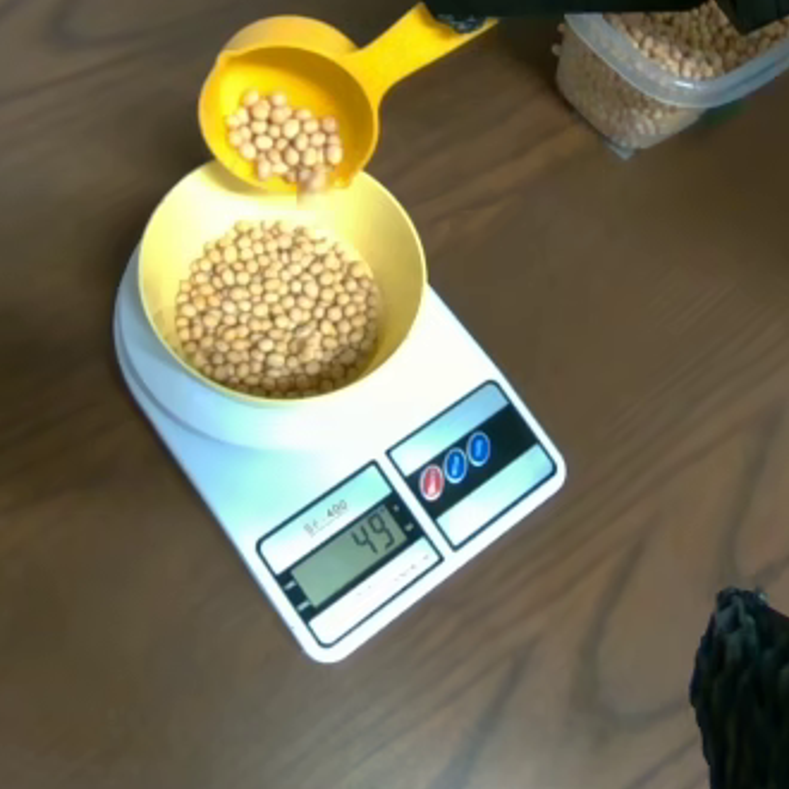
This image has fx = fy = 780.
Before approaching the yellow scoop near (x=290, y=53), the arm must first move 1.7 centimetres left and 5.4 centimetres up.
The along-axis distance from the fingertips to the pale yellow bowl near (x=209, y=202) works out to 27.3 centimetres.
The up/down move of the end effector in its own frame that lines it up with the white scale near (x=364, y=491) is 13.1 centimetres down.
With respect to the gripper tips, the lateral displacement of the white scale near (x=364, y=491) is 1.1 centimetres right.
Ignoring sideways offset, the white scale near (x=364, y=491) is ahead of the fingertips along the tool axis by 22.4 centimetres.
